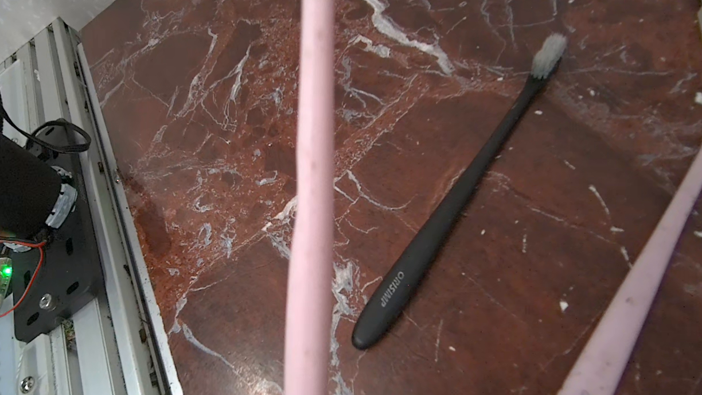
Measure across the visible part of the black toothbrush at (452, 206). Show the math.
Real size: about 18.5 cm
Edges: (356, 347), (566, 39)
Apparent size = sqrt((566 - 356)^2 + (347 - 39)^2) = 373 px
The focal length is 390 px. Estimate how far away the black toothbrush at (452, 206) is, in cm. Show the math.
Depth = focal length * real size / apparent size = 390 * 18.5 / 373 = 19.3 cm
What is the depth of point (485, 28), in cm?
24.1
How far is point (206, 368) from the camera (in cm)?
21.5
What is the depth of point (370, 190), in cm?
22.4
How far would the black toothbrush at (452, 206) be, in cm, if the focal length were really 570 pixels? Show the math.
Depth = focal length * real size / apparent size = 570 * 18.5 / 373 = 28.3 cm
